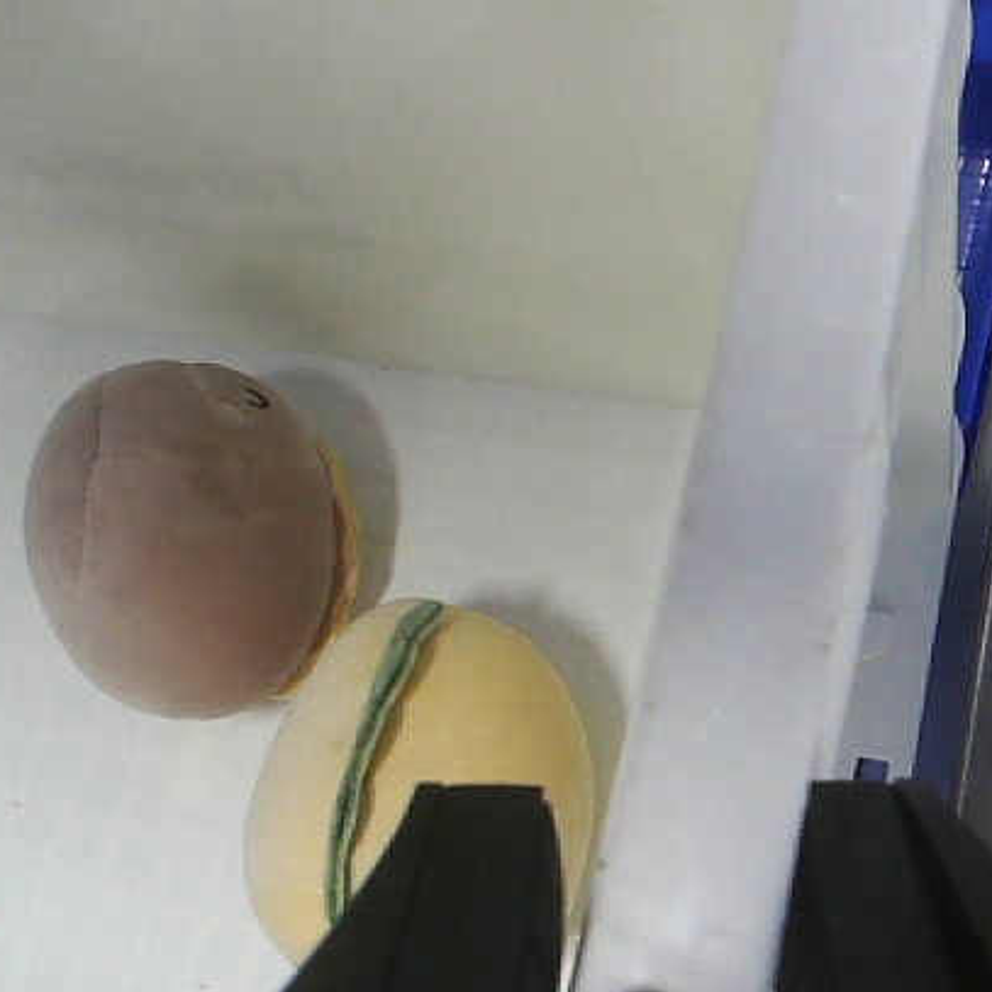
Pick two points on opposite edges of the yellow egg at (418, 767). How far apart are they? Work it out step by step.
Real size ≈ 7.5 cm
Opposite edges: (253, 798), (584, 737)
Size in pixels = √((584 − 253)² + (798 − 737)²) = 337 px
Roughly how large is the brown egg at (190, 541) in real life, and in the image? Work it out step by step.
Real size ≈ 8.9 cm
Opposite edges: (190, 364), (190, 715)
Size in pixels = 715 − 364 = 351 px
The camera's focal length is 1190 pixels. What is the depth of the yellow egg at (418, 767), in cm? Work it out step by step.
Distance from the camera = focal length × real size ÷ size in pixels = 1190 × 7.5 ÷ 337 = 26.5 cm
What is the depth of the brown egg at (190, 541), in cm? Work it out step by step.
Distance from the camera = focal length × real size ÷ size in pixels = 1190 × 8.9 ÷ 351 = 30.2 cm
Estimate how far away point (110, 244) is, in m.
0.329
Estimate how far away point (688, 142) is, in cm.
19.0
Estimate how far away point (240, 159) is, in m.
0.259
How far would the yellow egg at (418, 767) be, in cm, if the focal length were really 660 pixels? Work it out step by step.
Distance from the camera = focal length × real size ÷ size in pixels = 660 × 7.5 ÷ 337 = 14.7 cm
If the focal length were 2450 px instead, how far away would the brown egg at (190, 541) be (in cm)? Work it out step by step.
Distance from the camera = focal length × real size ÷ size in pixels = 2450 × 8.9 ÷ 351 = 62.1 cm
